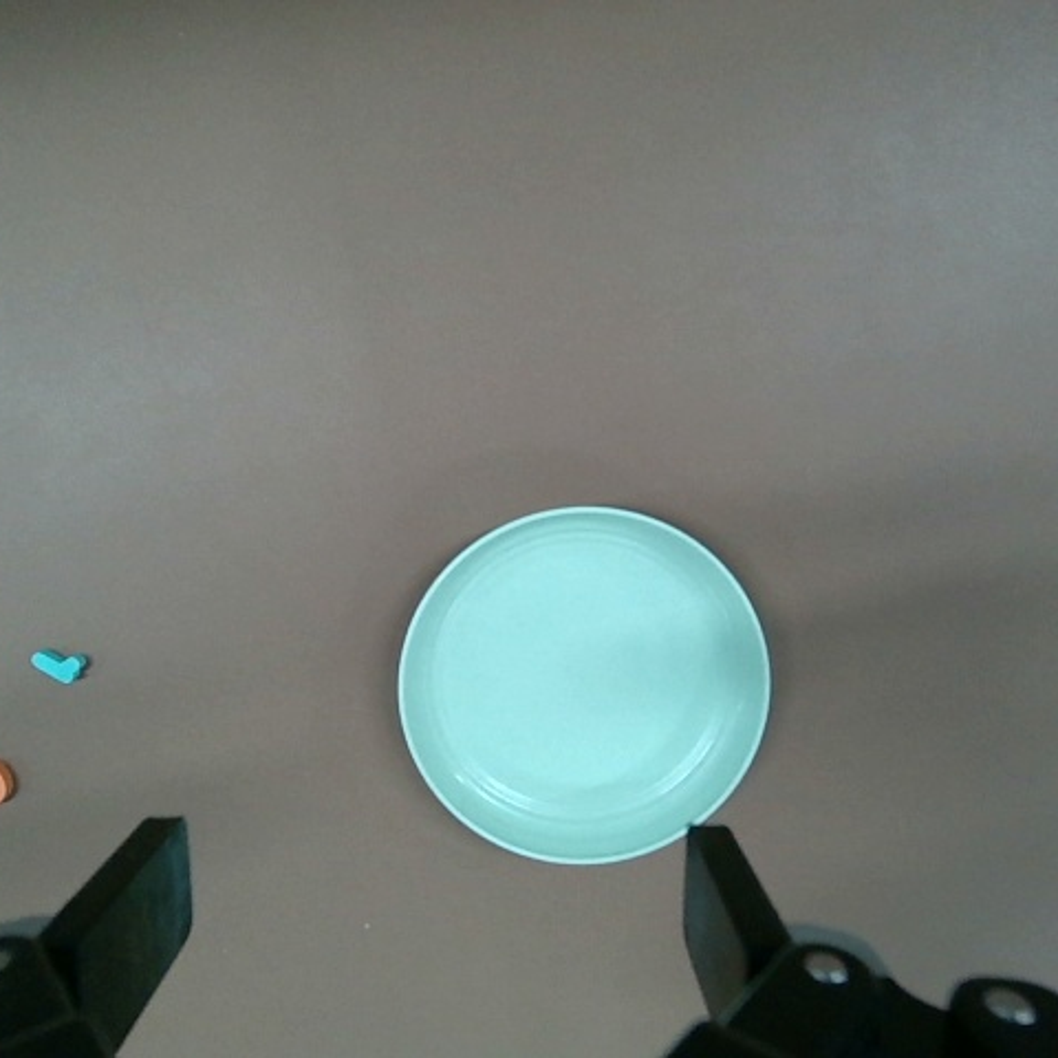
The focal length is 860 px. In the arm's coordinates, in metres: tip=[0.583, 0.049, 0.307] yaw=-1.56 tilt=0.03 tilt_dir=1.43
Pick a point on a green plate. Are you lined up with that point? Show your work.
Green plate: pixel (585, 686)
Where the gripper would land: (492, 581)
Offset right in the picture ≈ 0.049 m
Offset up in the picture ≈ -0.062 m
Picture right, in the arm's axes = (cos(yaw), sin(yaw)) = (cos(-1.56), sin(-1.56)) = (0.011, -1.000)
Picture up, in the arm's axes = (-sin(yaw), cos(yaw)) = (1.000, 0.011)
Move = offset right · picture right + offset up · picture up = 0.049 · (0.011, -1.000) + (-0.062) · (1.000, 0.011) = (-0.061, -0.050) m
Goal = tip + move = (0.583, 0.049) + (-0.061, -0.050) = (0.522, -0.001) m
Distance to move = √((-0.061)² + (-0.050)²) = 0.079 m
Lined up (within 0.02 m)? 0.079 ≥ 0.02, so no
